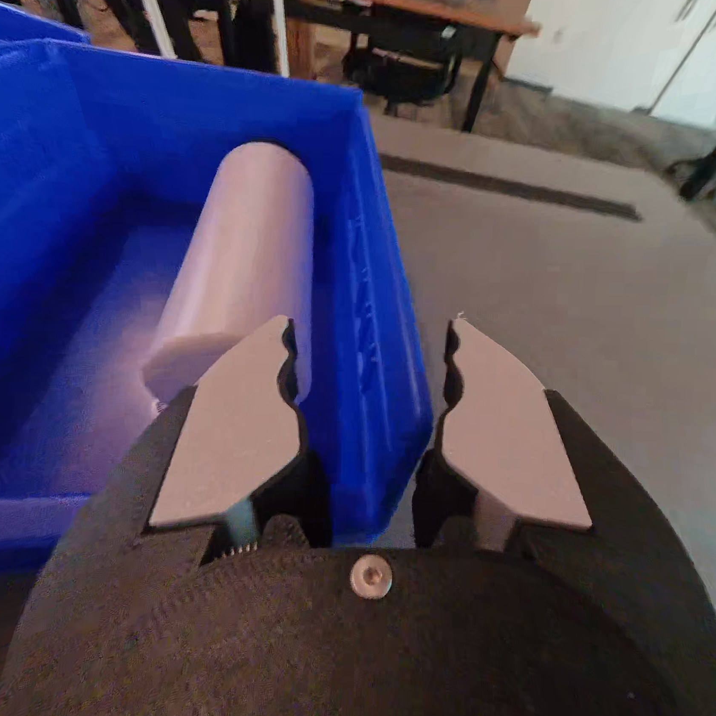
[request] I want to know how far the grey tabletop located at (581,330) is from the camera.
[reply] 10.6 inches.
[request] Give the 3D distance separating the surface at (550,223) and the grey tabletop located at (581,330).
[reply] 6.8 inches.
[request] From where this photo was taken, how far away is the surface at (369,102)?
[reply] 102.1 inches.
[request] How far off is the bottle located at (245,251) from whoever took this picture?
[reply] 6.6 inches.
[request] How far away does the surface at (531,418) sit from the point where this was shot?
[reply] 3.2 inches.
